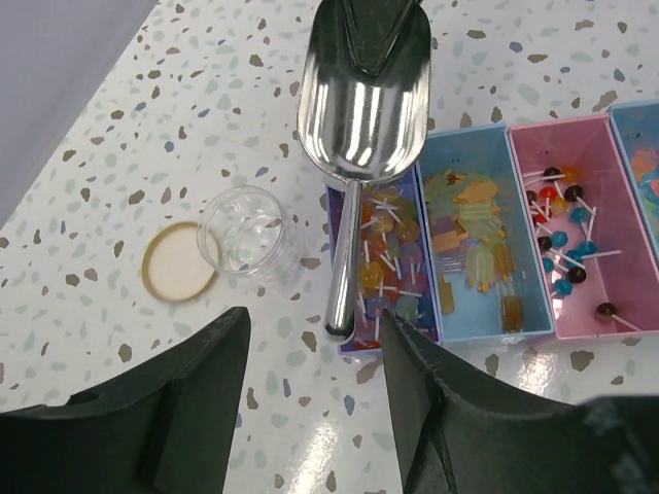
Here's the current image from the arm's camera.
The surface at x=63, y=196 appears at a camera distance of 48 centimeters.
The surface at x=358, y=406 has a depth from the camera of 34 centimeters.
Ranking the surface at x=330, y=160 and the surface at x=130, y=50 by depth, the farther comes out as the surface at x=130, y=50.
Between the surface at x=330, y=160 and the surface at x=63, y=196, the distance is 44 centimeters.
